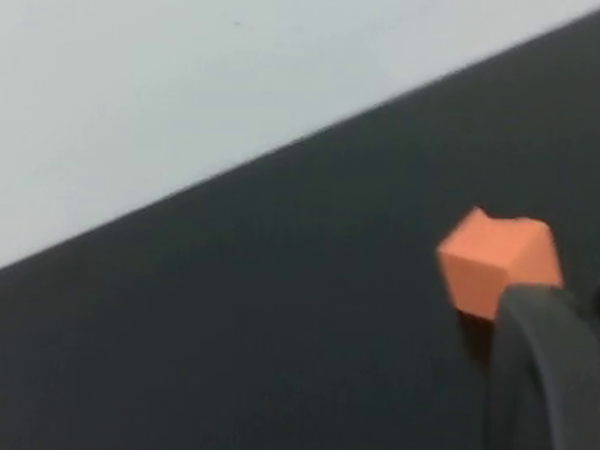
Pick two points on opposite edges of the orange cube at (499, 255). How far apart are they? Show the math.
Actual span ≈ 5.8 cm
Edges: (446, 283), (550, 230)
Span in pixels = √((550 − 446)² + (283 − 230)²) = 117 px
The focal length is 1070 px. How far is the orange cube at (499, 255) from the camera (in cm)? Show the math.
Distance from the camera = focal length × actual span ÷ span in pixels = 1070 × 5.8 ÷ 117 = 53.0 cm
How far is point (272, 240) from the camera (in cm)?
68.0
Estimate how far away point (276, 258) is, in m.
0.660
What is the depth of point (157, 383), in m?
0.590
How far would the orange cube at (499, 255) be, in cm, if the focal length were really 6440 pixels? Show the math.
Distance from the camera = focal length × actual span ÷ span in pixels = 6440 × 5.8 ÷ 117 = 319.2 cm
